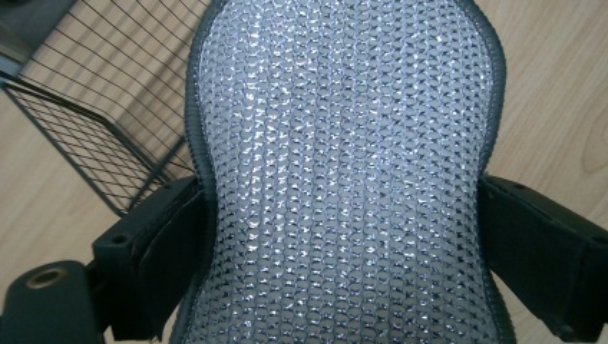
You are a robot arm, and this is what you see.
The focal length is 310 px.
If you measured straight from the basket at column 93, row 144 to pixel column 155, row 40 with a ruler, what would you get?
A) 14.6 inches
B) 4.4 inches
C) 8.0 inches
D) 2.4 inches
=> B
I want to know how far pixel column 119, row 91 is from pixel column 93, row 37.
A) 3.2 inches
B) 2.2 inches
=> A
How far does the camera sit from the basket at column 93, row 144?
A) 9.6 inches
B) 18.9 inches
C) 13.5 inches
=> A
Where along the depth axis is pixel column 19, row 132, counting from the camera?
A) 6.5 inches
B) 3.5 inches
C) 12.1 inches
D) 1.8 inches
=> C
